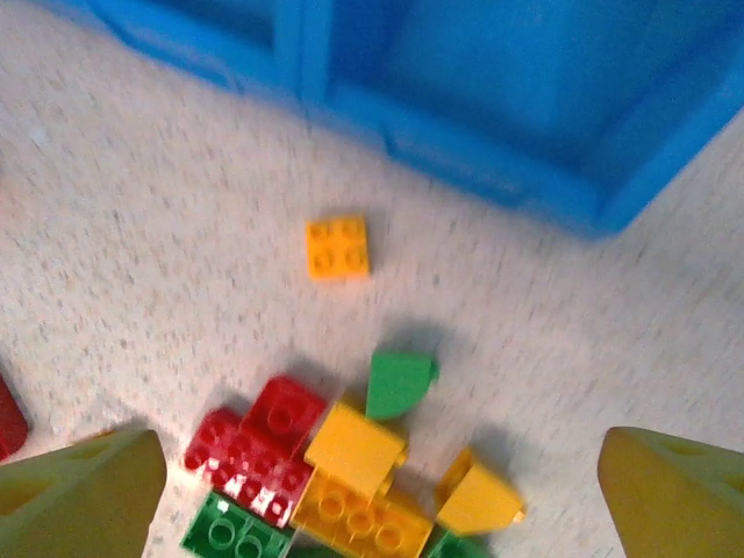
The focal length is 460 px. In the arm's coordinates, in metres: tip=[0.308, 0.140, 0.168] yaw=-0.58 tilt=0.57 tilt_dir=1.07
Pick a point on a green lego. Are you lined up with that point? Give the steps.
Green lego: pixel (401, 377)
Spot straight below the gripper: (393, 386)
Gap right in the image: about 0.004 m
Gap up in the image: about 0.004 m
Image right, in the arm's axes = (cos(yaw), sin(yaw)) = (cos(-0.58), sin(-0.58)) = (0.836, -0.548)
Image up, in the arm's axes = (-sin(yaw), cos(yaw)) = (0.548, 0.836)
Move = gap right * image right + gap up * image up = 0.004 * (0.836, -0.548) + 0.004 * (0.548, 0.836) = (0.006, 0.001) m
New position = tip + move = (0.308, 0.140) + (0.006, 0.001) = (0.314, 0.141) m
Distance to move = sqrt(0.006^2 + 0.001^2) = 0.006 m
Lined up (within 0.02 m)? 0.006 < 0.02, so yes
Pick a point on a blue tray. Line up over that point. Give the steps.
Blue tray: pixel (562, 109)
Spot straight below the gripper: (393, 386)
Gap right in the image: about 0.095 m
Gap up in the image: about 0.146 m
Image right, in the arm's axes = (cos(yaw), sin(yaw)) = (cos(-0.58), sin(-0.58)) = (0.836, -0.548)
Image up, in the arm's axes = (-sin(yaw), cos(yaw)) = (0.548, 0.836)
Move = gap right * image right + gap up * image up = 0.095 * (0.836, -0.548) + 0.146 * (0.548, 0.836) = (0.159, 0.070) m
New position = tip + move = (0.308, 0.140) + (0.159, 0.070) = (0.467, 0.210) m
Distance to move = sqrt(0.159^2 + 0.070^2) = 0.174 m
Lined up already (within 0.02 m)? 0.174 >= 0.02, so no
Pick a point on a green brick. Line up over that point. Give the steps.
Green brick: pixel (440, 539)
Spot straight below the gripper: (393, 386)
Gap right in the image: about 0.022 m
Gap up in the image: about -0.077 m
Image right, in the arm's axes = (cos(yaw), sin(yaw)) = (cos(-0.58), sin(-0.58)) = (0.836, -0.548)
Image up, in the arm's axes = (-sin(yaw), cos(yaw)) = (0.548, 0.836)
Move = gap right * image right + gap up * image up = 0.022 * (0.836, -0.548) + (-0.077) * (0.548, 0.836) = (-0.024, -0.076) m
New position = tip + move = (0.308, 0.140) + (-0.024, -0.076) = (0.284, 0.064) m
Distance to move = sqrt((-0.024)^2 + (-0.076)^2) = 0.080 m
Lined up already (within 0.02 m)? 0.080 >= 0.02, so no
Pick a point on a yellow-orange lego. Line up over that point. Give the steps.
Yellow-orange lego: pixel (337, 241)
Spot straight below the gripper: (393, 386)
Gap right in the image: about -0.028 m
Gap up in the image: about 0.072 m
Image right, in the arm's axes = (cos(yaw), sin(yaw)) = (cos(-0.58), sin(-0.58)) = (0.836, -0.548)
Image up, in the arm's axes = (-sin(yaw), cos(yaw)) = (0.548, 0.836)
Move = gap right * image right + gap up * image up = -0.028 * (0.836, -0.548) + 0.072 * (0.548, 0.836) = (0.016, 0.076) m
New position = tip + move = (0.308, 0.140) + (0.016, 0.076) = (0.324, 0.216) m
Distance to move = sqrt(0.016^2 + 0.076^2) = 0.078 m
Lined up already (within 0.02 m)? 0.078 >= 0.02, so no
